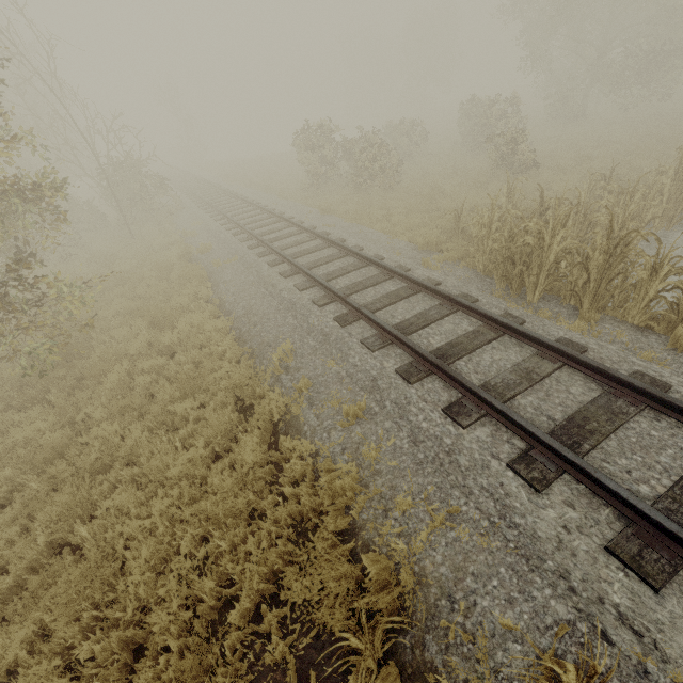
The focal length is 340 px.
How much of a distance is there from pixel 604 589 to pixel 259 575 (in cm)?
326

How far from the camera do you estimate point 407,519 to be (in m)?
3.70

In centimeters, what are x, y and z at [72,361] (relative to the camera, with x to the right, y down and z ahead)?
(-609, 45, 772)

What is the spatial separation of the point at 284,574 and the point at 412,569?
4.38 feet

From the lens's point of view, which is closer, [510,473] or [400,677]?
[400,677]

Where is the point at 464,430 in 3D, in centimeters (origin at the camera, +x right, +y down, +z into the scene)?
(156, 112, 431)

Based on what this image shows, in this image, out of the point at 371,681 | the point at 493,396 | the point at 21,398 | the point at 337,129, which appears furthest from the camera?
the point at 337,129

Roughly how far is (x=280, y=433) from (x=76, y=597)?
9.43ft

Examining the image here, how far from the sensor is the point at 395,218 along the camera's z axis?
12.1 m

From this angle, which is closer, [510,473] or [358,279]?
[510,473]

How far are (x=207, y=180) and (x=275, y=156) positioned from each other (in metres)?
13.4

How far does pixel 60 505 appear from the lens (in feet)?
14.9

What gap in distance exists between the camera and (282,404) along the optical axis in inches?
213

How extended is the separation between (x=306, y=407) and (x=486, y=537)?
2.91 meters

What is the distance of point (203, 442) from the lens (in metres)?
5.05

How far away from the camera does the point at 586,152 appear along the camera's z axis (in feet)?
53.2

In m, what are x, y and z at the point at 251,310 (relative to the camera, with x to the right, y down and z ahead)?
(-2.16, -0.76, 8.20)

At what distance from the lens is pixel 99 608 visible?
3.85m

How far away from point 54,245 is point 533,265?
19.6 m

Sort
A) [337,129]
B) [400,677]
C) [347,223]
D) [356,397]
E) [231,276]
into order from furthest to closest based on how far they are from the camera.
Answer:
[337,129] → [347,223] → [231,276] → [356,397] → [400,677]

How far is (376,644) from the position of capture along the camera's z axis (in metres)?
2.91

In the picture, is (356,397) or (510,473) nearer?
(510,473)
